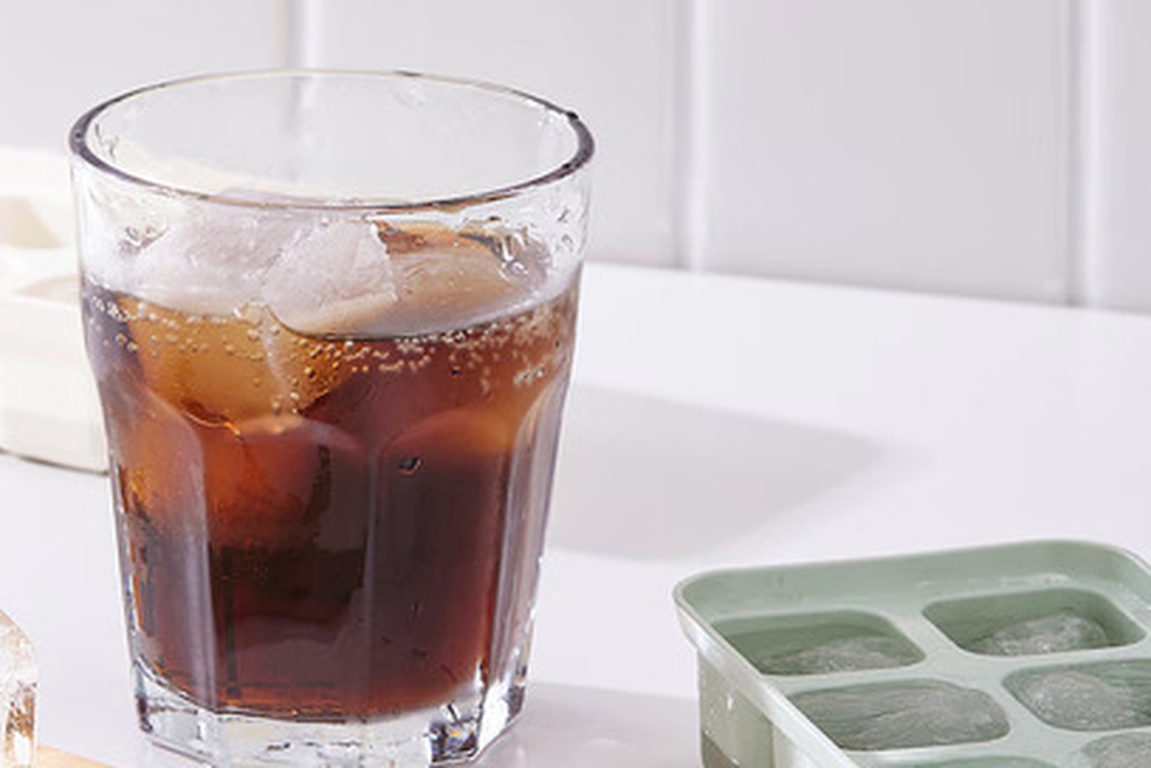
| depth to the glass of iced cola at (x=331, y=405) (meters) | 0.69 |
| the glass of iced cola at (x=331, y=405) to the glass rim at (x=334, y=204) straight line (meters) | 0.03 |
| distance the point at (x=331, y=117) to the point at (x=478, y=450) (meters) | 0.10 |
| range to the point at (x=165, y=244) (meters) | 0.69 |
| real distance the point at (x=12, y=749) to the point at (x=165, y=244) (meters) | 0.09 |
| the glass rim distance from lens (meters) | 0.68 |
| the point at (x=12, y=749) depth estimate (meters) | 0.70 |
